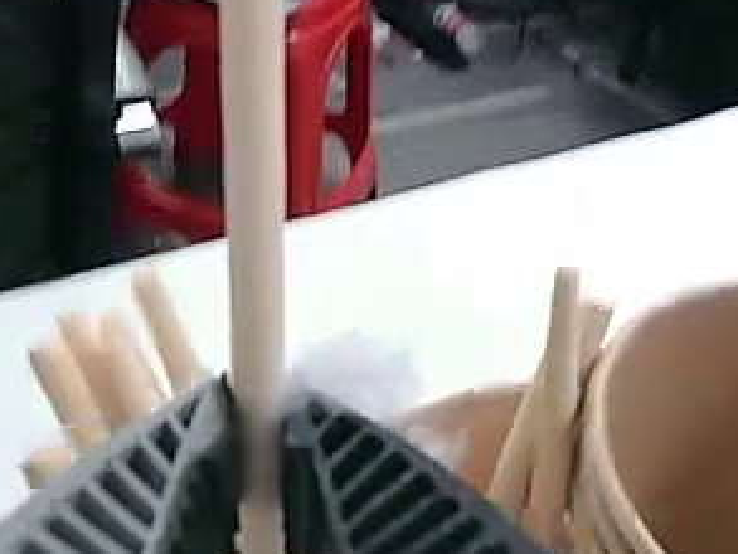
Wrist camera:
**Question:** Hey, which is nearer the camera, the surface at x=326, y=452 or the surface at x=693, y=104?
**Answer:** the surface at x=326, y=452

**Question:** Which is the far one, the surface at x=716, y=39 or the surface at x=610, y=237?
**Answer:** the surface at x=716, y=39

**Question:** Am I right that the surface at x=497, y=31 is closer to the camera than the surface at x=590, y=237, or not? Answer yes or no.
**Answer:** no

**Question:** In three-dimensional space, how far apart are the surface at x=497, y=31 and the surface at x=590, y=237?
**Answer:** 187.7cm

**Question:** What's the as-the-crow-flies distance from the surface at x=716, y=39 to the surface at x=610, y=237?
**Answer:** 145.8cm

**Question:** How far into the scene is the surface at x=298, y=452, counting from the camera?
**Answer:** 12.4cm

